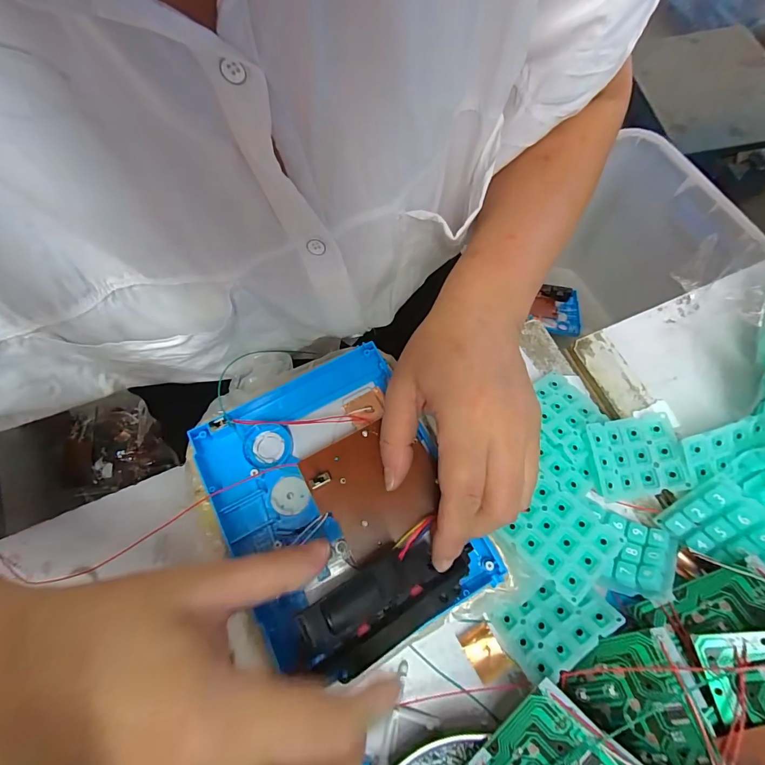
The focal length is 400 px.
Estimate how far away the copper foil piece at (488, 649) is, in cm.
24.0
